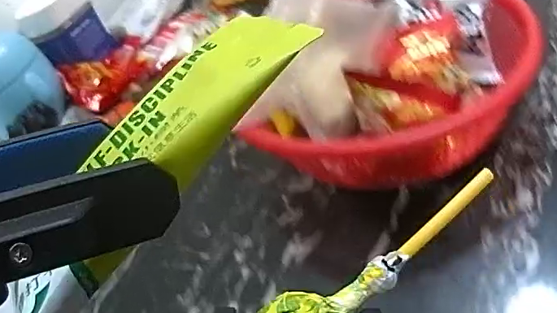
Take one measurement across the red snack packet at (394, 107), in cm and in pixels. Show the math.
Physical span ~ 4.2 cm
Opposite edges: (354, 102), (450, 115)
Apparent span = sqrt((450 - 354)**2 + (115 - 102)**2) = 97 px
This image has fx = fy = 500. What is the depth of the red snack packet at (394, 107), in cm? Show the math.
Depth = focal length * physical span / apparent span = 500 * 4.2 / 97 = 21.6 cm
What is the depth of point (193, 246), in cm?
28.2
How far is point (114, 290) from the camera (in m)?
0.279
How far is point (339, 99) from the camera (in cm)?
22.7
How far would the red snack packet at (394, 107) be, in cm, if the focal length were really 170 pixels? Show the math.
Depth = focal length * physical span / apparent span = 170 * 4.2 / 97 = 7.4 cm
